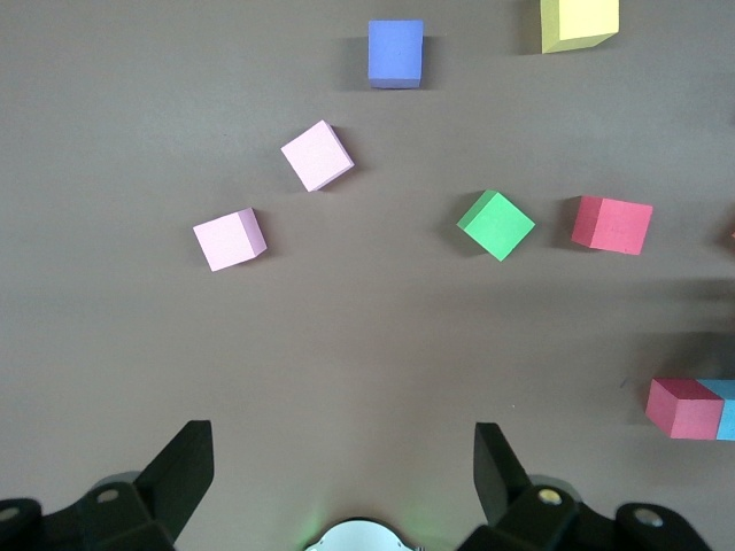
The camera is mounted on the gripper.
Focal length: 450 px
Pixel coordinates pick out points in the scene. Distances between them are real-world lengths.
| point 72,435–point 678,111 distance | 0.981 m |
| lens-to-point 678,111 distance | 0.550 m |
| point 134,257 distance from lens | 0.624 m |
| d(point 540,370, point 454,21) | 0.479 m |
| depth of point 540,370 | 0.642 m |
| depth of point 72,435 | 0.699 m |
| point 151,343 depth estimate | 0.655 m |
